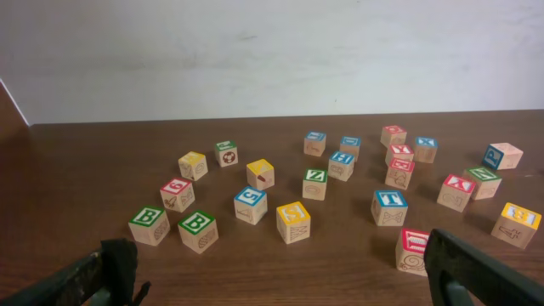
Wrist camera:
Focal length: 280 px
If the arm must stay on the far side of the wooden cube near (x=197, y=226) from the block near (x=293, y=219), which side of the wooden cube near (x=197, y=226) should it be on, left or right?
left
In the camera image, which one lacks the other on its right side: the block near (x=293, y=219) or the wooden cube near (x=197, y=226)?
the block
